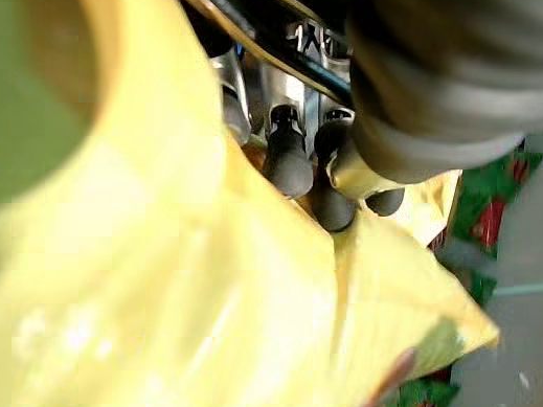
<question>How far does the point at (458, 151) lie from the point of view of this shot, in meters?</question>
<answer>0.065 m.</answer>
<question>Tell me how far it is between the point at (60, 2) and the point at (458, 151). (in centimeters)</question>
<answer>7.9 cm.</answer>
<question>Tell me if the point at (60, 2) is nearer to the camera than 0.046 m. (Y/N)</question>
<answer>N.</answer>
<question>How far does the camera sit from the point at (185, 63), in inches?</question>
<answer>2.7 in.</answer>
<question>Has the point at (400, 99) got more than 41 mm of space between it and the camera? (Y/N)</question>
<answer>Y.</answer>
